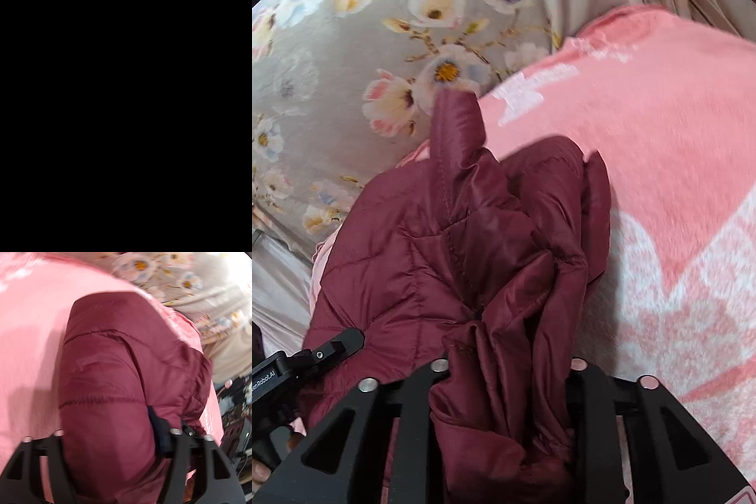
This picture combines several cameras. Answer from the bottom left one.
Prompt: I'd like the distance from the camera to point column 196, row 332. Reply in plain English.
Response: It's 0.722 meters away.

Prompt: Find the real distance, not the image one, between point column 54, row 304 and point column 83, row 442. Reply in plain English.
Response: It comes to 0.302 meters.

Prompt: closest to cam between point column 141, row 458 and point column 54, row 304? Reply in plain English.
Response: Point column 141, row 458 sits closer.

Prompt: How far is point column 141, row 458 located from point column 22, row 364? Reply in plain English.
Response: Straight line: 0.194 meters.

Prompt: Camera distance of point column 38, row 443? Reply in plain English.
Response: It's 0.062 meters away.

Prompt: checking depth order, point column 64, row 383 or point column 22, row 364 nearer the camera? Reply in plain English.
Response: Point column 64, row 383 is in front.

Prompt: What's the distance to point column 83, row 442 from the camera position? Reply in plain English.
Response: It's 0.062 meters away.

